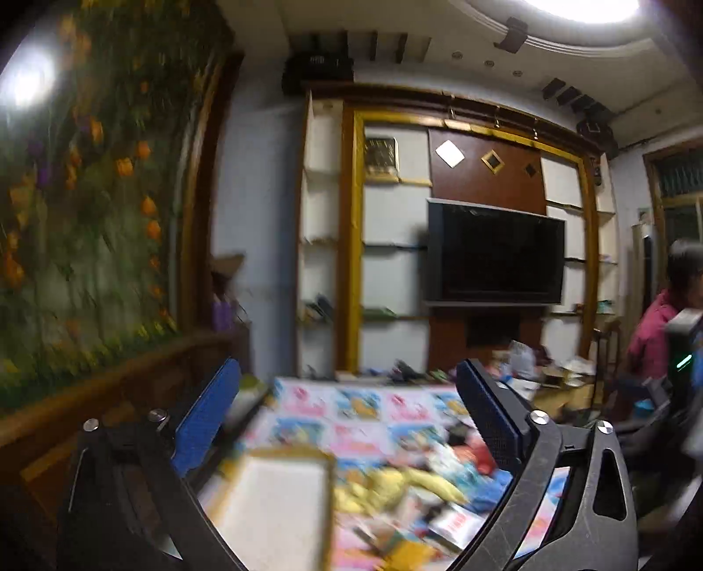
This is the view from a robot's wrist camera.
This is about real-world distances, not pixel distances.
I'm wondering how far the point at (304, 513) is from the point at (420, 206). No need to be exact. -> approx. 6 ft
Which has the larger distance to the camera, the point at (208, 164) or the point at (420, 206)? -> the point at (420, 206)
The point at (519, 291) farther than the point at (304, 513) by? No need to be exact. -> approx. 4 ft
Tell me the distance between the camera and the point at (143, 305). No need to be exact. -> approx. 3 ft
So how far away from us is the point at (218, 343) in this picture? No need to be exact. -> approx. 5 ft
